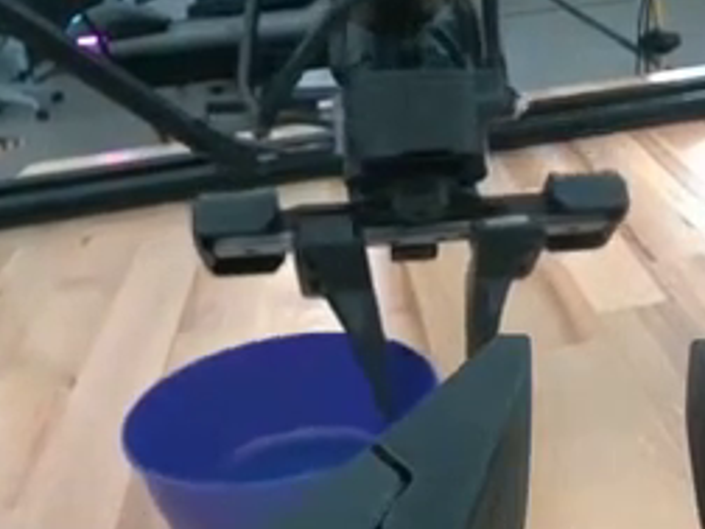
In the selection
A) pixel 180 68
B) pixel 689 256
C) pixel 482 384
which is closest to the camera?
pixel 482 384

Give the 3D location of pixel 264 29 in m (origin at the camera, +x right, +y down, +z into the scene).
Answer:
(-0.103, -0.293, 1.156)

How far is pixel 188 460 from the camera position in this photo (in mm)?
405

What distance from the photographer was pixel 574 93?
0.85 meters

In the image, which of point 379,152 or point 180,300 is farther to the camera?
point 180,300

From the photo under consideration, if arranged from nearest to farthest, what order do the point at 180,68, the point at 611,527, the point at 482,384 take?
1. the point at 482,384
2. the point at 611,527
3. the point at 180,68

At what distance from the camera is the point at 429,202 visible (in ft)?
1.23

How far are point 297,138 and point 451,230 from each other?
0.46 meters

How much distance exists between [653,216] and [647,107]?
229mm

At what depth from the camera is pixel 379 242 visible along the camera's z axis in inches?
15.38

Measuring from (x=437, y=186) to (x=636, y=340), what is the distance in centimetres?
16.0

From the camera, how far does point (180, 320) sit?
0.58 m

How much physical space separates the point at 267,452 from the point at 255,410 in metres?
0.02

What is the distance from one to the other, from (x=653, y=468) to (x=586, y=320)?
132 mm

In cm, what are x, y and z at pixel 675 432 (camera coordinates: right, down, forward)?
(14.2, 7.5, 38.5)

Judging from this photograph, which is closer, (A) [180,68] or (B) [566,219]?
(B) [566,219]

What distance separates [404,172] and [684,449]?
0.17 meters

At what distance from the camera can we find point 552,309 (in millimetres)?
505

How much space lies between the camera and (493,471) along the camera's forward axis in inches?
2.80

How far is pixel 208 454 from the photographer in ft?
1.36

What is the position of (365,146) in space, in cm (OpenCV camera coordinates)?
(0.6, -4.5, 35.2)

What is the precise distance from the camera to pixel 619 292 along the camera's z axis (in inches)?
19.98

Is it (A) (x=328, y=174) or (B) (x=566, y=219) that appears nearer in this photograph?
(B) (x=566, y=219)
